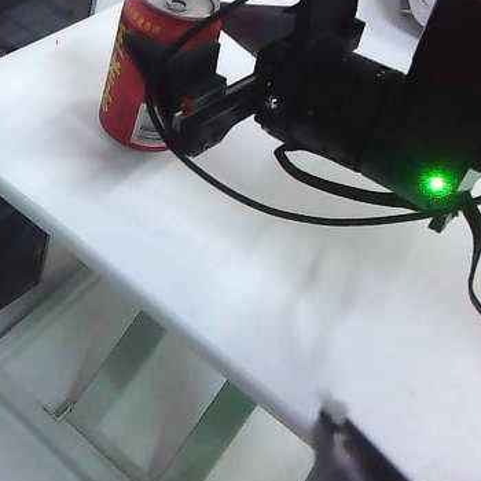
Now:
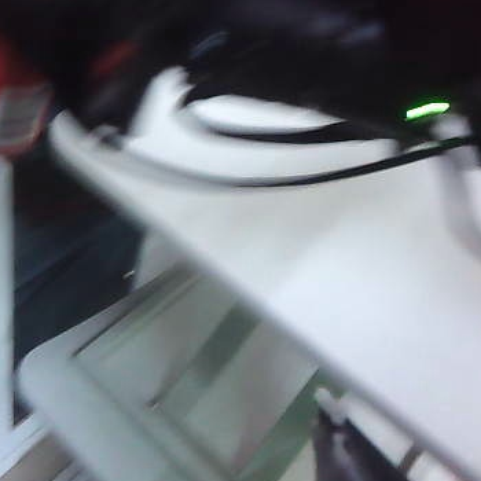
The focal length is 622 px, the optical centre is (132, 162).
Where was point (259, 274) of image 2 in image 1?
[184, 285]
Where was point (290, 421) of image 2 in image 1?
[209, 424]
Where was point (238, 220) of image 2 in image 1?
[158, 220]
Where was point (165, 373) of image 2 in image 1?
[73, 376]
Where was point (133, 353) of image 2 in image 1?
[38, 356]
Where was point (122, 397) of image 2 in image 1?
[25, 408]
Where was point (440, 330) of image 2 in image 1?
[386, 343]
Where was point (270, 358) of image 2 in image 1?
[185, 352]
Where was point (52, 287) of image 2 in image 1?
out of view
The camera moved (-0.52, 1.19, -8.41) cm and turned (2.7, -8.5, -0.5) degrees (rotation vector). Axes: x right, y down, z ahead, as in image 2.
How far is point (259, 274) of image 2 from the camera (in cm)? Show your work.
Match in image 1: (184, 285)
Lens distortion: small
Corrected for the turn = (184, 285) rotated by (-2.7, 8.5, 0.5) degrees = (279, 320)
Shift in y = 320 − 274 = 46 px
Pixels from centre = 320 − 162 = 158 px
Depth = (focal length × move down − pixels from centre × move ahead) ÷ shift = (622 × 1.19 − 158 × (-8.41)) ÷ 46 = (740.18 − (-1328.78)) ÷ 46 = 2068.96 ÷ 46 = 45.0 cm
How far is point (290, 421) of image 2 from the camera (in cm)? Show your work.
Match in image 1: (209, 424)
Lens distortion: small
Corrected for the turn = (209, 424) rotated by (-2.7, 8.5, 0.5) degrees = (305, 469)
Shift in y = 469 − 421 = 48 px
Pixels from centre = 469 − 162 = 307 px
Depth = (focal length × move down − pixels from centre × move ahead) ÷ shift = (622 × 1.19 − 307 × (-8.41)) ÷ 48 = (740.18 − (-2581.87)) ÷ 48 = 3322.05 ÷ 48 = 69.2 cm
